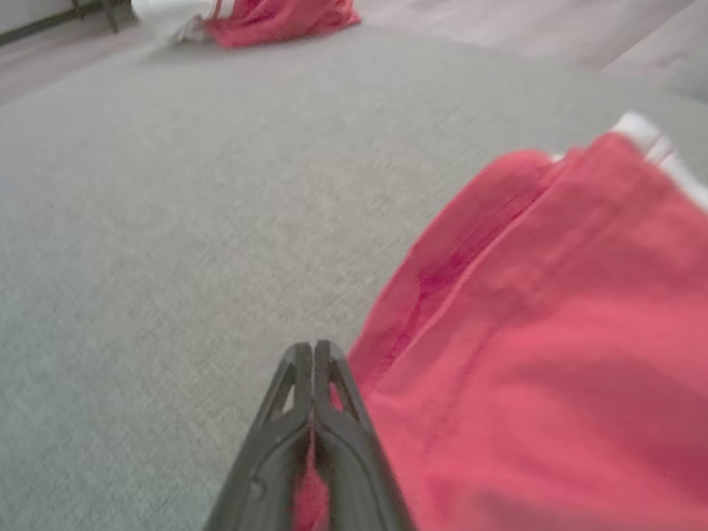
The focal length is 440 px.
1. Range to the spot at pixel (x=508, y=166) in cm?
13.3
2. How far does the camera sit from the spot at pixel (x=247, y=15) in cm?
38.4
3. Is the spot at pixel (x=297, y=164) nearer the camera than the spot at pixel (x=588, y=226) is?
No
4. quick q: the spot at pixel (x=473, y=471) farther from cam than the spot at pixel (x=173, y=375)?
No
